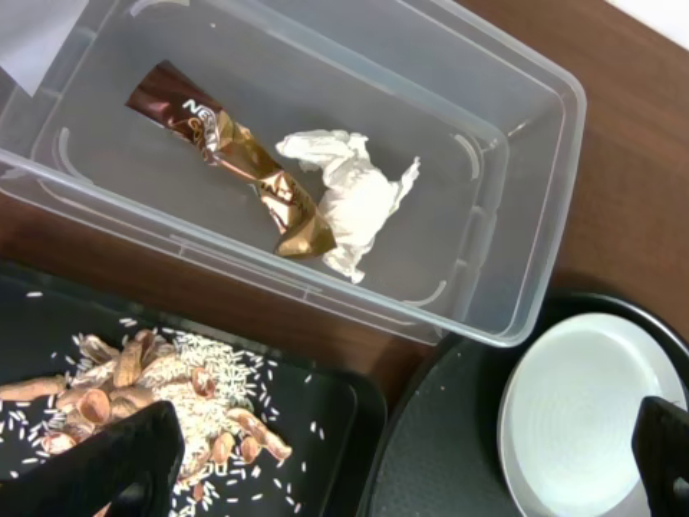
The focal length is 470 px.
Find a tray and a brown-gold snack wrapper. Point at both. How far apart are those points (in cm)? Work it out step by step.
Tray: pixel (13, 328), depth ≈ 26.6 cm
Brown-gold snack wrapper: pixel (167, 98), depth ≈ 27.5 cm
Gap across the image ≈ 16.0 cm
Depth gap = 27.5 − 26.6 = 0.9 cm
Total distance = √(gap across the image² + depth gap²) = √(16.0² + 0.9²) = 16.0 cm
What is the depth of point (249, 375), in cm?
30.7
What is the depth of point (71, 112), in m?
0.294
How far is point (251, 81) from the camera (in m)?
0.335
